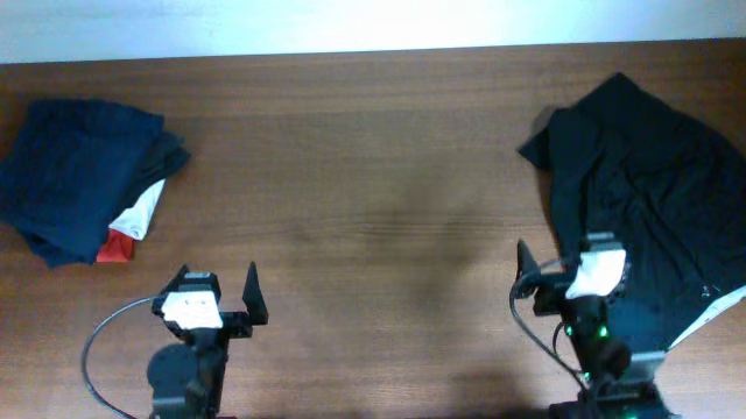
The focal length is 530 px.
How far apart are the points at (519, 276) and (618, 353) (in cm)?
18.6
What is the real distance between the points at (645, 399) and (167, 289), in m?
0.608
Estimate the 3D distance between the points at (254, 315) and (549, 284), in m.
0.392
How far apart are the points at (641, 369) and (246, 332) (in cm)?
48.3
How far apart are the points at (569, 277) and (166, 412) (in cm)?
50.1
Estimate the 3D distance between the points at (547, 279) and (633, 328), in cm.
12.8
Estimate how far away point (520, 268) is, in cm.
72.6
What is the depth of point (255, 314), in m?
0.729
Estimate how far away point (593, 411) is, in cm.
58.0
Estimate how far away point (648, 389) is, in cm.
59.5
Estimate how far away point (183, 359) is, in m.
0.596
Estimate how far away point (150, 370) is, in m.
0.589
